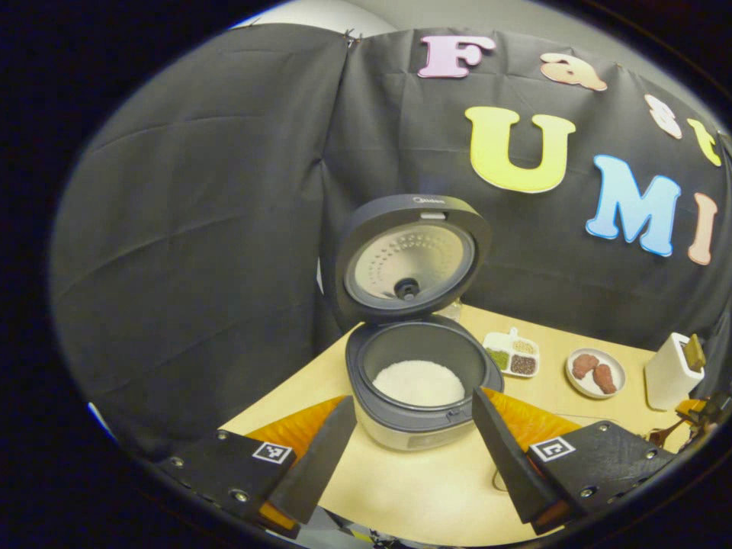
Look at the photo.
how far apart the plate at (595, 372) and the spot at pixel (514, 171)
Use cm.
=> roughly 71.2 centimetres
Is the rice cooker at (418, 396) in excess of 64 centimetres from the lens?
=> nope
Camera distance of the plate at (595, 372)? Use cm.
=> roughly 37.7 centimetres
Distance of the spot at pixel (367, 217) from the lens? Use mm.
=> roughly 272 millimetres
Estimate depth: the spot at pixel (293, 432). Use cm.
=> roughly 9.0 centimetres
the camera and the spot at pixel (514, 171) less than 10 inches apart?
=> nope
